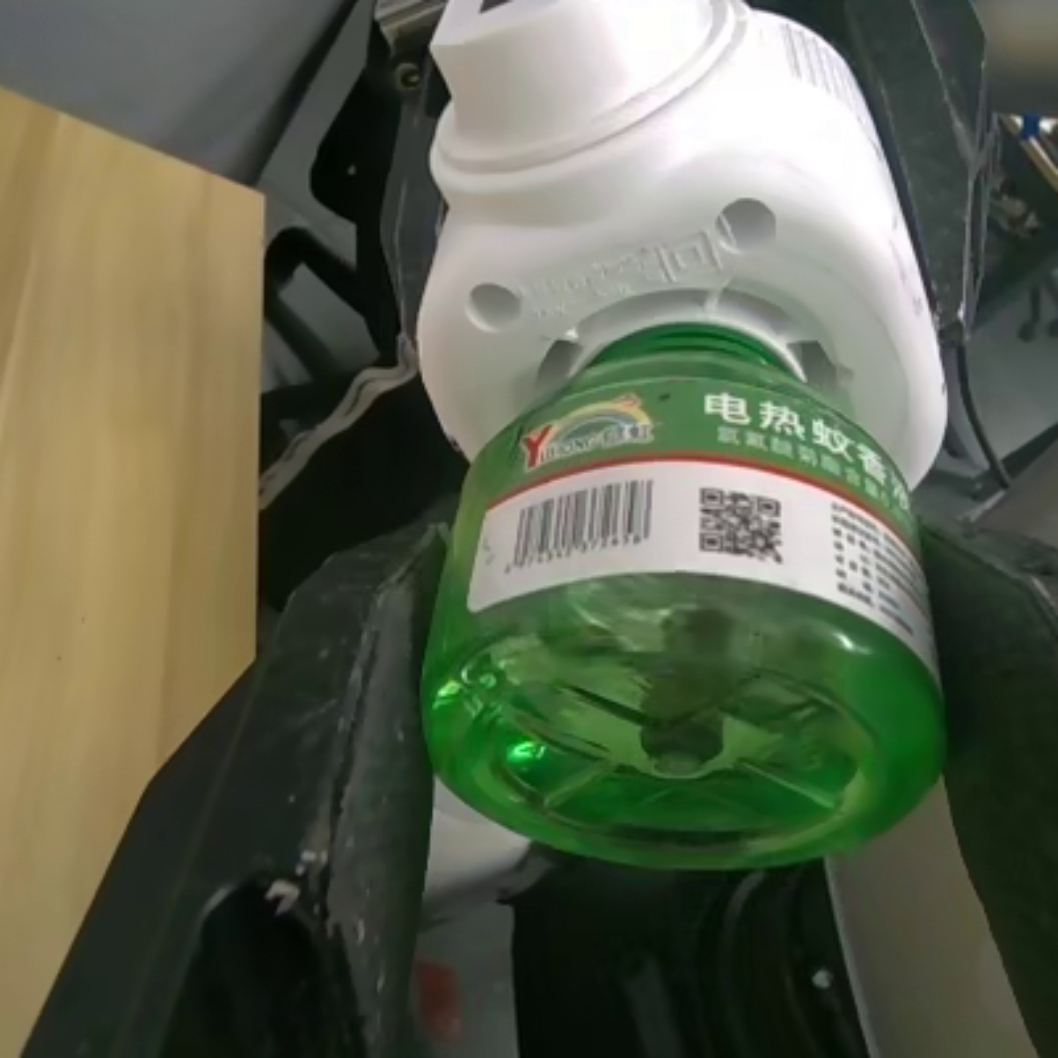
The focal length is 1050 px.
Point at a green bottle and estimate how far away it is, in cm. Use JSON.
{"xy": [682, 671], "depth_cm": 7.5}
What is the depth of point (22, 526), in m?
0.327
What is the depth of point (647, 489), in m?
0.077
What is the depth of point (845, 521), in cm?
8.0
